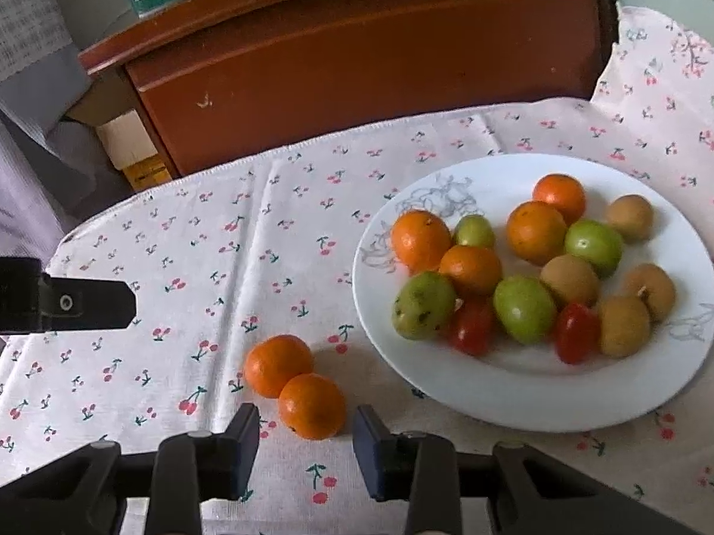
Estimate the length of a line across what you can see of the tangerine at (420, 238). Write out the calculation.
Actual span ≈ 3.2 cm
Edge pixels: (398, 260), (441, 219)
Apparent span = √((441 - 398)² + (260 - 219)²) = 59 px
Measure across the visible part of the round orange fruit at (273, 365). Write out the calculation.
Actual span ≈ 3.3 cm
Edge pixels: (249, 384), (304, 342)
Apparent span = √((304 - 249)² + (384 - 342)²) = 69 px
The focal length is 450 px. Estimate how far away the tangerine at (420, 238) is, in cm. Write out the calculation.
Distance = focal length · actual span / apparent span = 450 · 3.2 / 59 = 24.4 cm
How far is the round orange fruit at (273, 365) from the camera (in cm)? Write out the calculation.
Distance = focal length · actual span / apparent span = 450 · 3.3 / 69 = 21.5 cm
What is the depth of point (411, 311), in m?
0.186
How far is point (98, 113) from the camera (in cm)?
56.7
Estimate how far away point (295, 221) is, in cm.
31.9
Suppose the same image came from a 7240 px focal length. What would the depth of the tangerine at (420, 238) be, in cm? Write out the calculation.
Distance = focal length · actual span / apparent span = 7240 · 3.2 / 59 = 392.7 cm
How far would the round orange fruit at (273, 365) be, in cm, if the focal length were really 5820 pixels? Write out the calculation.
Distance = focal length · actual span / apparent span = 5820 · 3.3 / 69 = 278.3 cm
